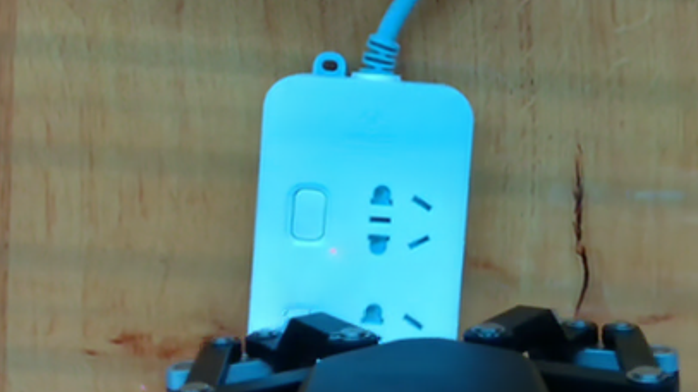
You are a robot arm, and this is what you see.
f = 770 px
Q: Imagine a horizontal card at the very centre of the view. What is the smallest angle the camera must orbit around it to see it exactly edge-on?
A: approximately 80°
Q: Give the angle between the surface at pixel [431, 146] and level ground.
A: approximately 1°
